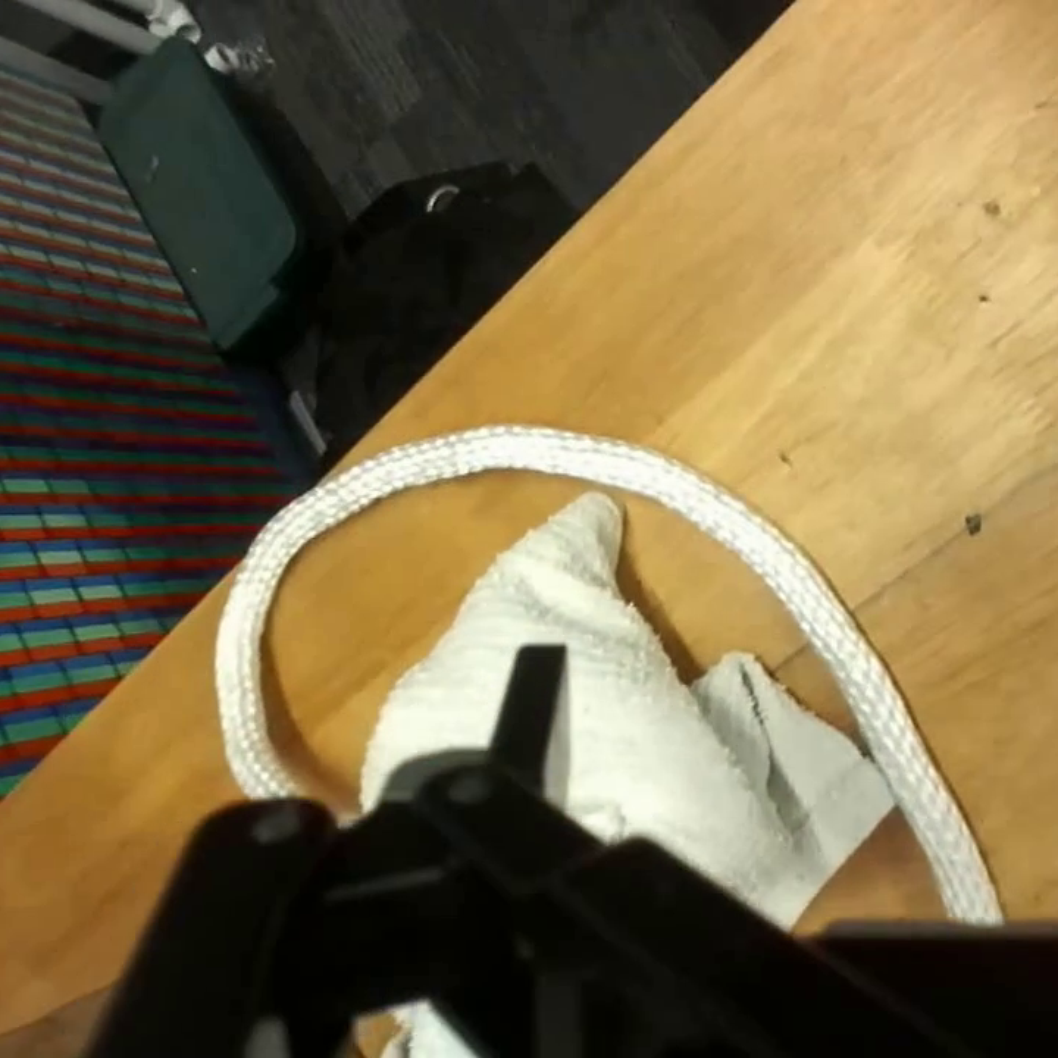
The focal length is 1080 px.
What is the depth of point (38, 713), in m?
0.86
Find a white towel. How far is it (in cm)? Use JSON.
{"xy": [714, 773], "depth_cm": 25.5}
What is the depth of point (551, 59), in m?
1.34
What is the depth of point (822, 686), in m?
0.30
